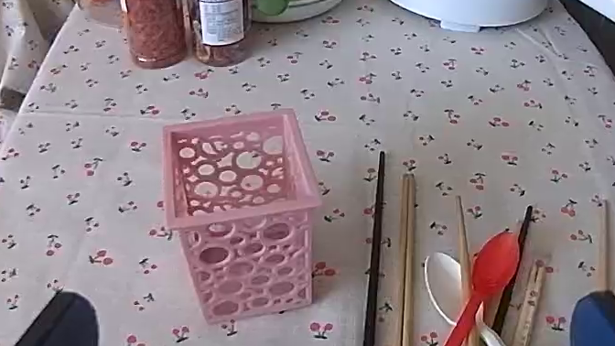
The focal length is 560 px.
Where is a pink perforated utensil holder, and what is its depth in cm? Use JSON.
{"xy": [252, 247], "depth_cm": 29.0}
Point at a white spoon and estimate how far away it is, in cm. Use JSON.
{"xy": [445, 275], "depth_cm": 35.0}
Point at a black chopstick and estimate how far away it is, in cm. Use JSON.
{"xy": [373, 275], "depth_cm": 35.3}
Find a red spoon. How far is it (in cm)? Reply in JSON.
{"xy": [495, 264], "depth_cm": 33.6}
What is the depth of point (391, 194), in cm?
41.3
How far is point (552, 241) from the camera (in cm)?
38.0
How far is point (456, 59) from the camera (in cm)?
54.6
